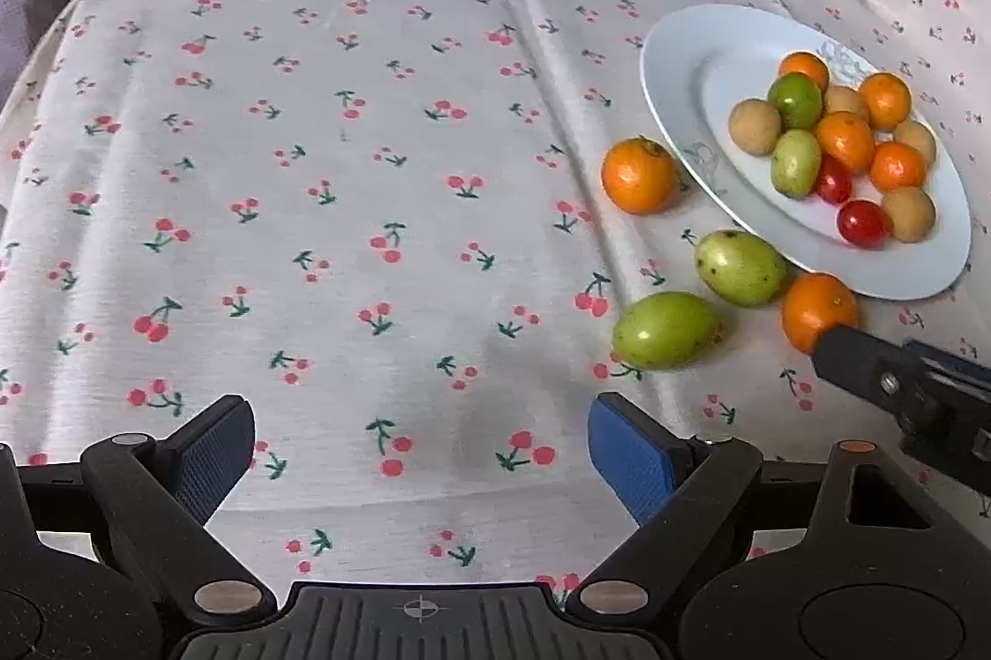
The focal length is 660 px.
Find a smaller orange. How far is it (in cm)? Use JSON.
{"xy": [640, 172], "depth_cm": 24.6}
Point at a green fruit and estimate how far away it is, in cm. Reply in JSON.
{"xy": [738, 263], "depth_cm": 22.4}
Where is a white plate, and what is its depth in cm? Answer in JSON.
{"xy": [713, 56], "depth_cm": 32.1}
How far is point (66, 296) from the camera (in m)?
0.21
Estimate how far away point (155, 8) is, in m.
0.32
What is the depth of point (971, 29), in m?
0.33
